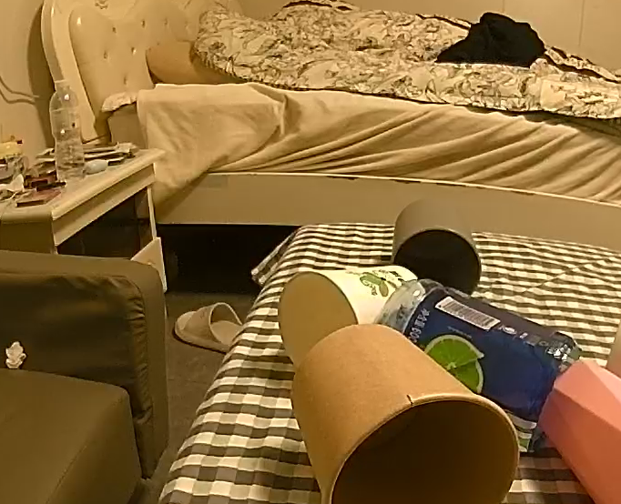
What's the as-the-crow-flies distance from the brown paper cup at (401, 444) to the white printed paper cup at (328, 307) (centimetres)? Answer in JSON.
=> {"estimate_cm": 9.2}
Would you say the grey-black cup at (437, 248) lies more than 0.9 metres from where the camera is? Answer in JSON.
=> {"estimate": false}
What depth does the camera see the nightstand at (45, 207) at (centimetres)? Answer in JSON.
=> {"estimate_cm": 94.1}
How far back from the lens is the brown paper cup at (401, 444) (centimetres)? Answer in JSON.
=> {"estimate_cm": 27.9}
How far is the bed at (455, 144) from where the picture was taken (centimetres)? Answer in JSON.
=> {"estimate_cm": 131.0}
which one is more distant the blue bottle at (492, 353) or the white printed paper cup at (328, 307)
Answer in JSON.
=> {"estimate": "white printed paper cup"}
